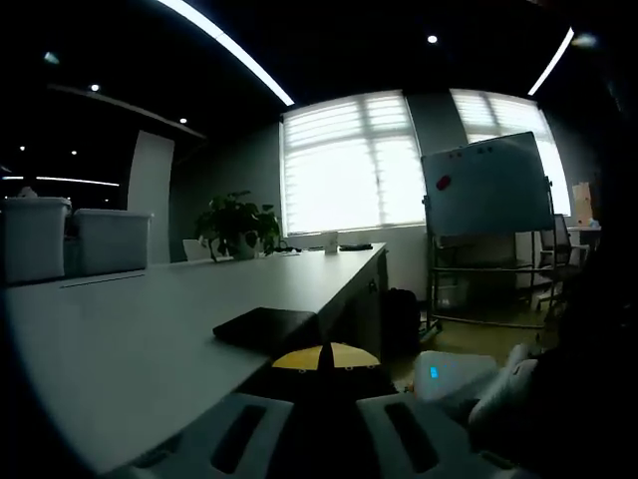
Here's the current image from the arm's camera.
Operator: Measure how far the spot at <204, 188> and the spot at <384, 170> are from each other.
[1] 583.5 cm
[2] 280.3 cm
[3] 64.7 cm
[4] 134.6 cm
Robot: 2
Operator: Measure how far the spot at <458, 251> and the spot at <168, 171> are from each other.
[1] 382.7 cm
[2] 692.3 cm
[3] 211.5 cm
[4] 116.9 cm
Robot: 1
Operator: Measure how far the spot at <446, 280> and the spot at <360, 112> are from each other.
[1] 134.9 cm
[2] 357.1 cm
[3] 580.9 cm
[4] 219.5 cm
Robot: 4
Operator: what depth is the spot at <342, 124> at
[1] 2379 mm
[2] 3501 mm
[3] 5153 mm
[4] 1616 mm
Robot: 1
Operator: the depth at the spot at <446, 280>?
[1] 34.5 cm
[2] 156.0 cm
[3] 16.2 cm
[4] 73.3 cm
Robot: 2
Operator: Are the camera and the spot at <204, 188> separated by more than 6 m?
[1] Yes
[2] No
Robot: 2
